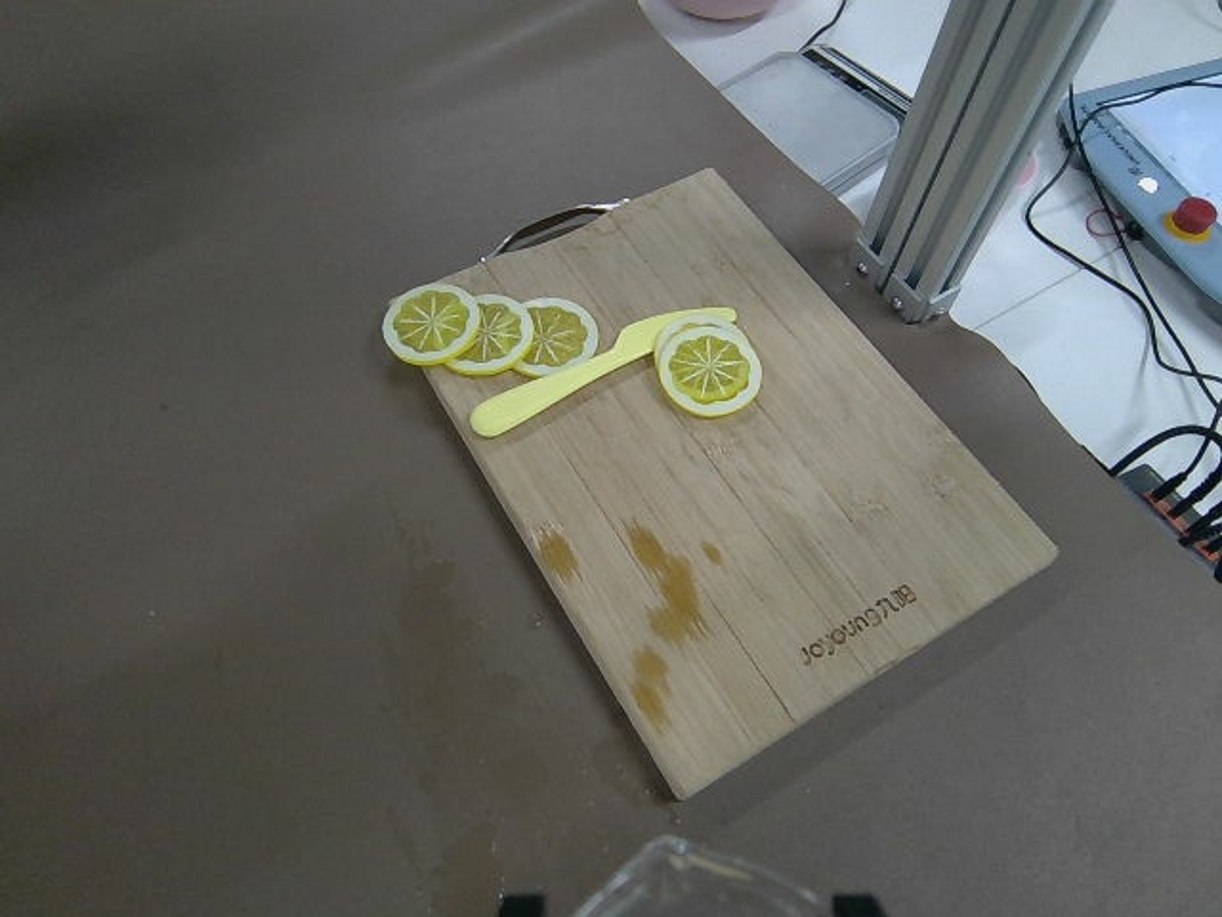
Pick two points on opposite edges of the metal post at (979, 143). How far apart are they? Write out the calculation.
Actual size ≈ 6.4 cm
Edges: (913, 108), (1020, 166)
Size in the image = √((1020 - 913)² + (166 - 108)²) = 122 px
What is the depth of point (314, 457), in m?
0.496
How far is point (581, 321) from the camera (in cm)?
52.2
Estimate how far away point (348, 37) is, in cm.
68.2
